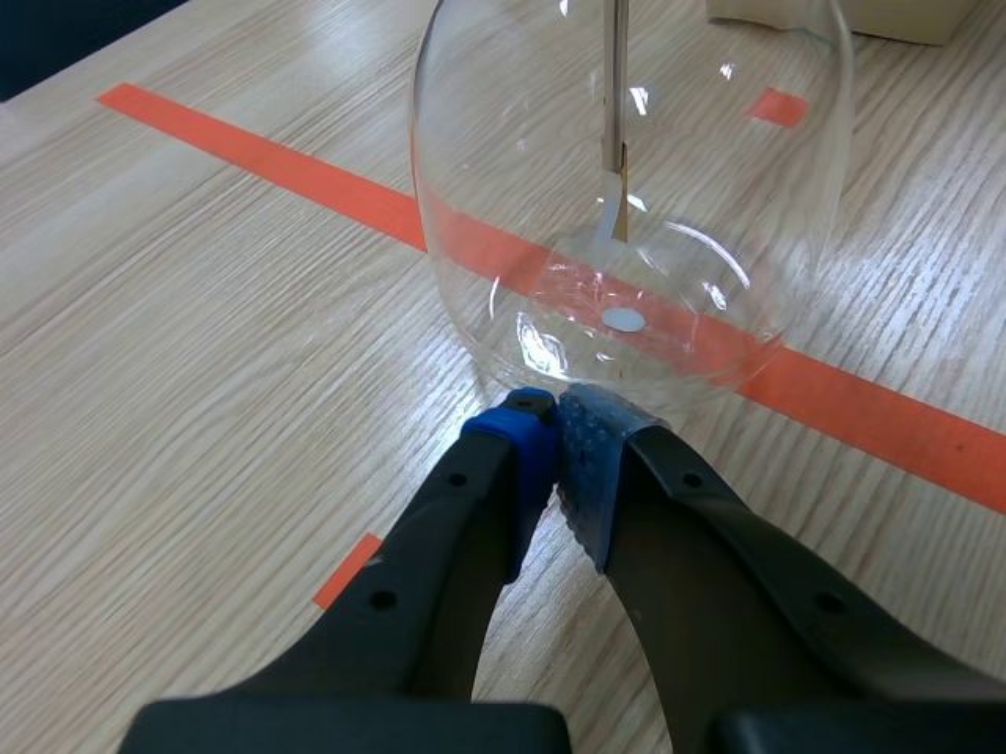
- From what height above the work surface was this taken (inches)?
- 5.3 inches.
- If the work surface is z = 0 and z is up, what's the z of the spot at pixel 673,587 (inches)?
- 1.7 inches.
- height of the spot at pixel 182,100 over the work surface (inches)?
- 0.0 inches.
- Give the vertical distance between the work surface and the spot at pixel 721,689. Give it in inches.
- 1.8 inches.
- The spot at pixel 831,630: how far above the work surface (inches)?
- 2.6 inches.
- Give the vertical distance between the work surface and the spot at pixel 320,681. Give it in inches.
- 3.0 inches.
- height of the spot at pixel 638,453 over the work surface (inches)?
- 1.9 inches.
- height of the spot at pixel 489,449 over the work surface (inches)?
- 2.0 inches.
